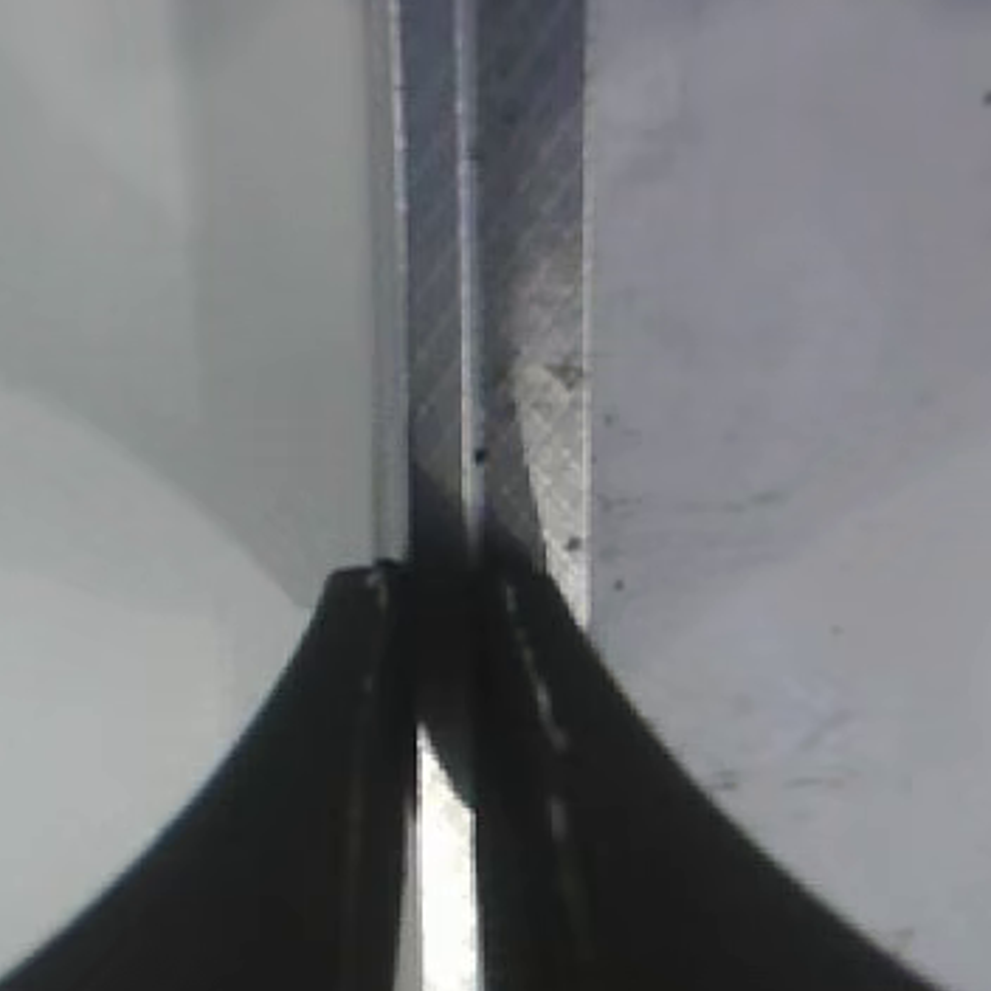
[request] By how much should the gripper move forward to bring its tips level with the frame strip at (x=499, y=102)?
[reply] around 0.6 inches
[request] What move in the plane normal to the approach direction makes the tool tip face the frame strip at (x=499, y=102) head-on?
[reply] right by 0.2 inches, up by 2.0 inches
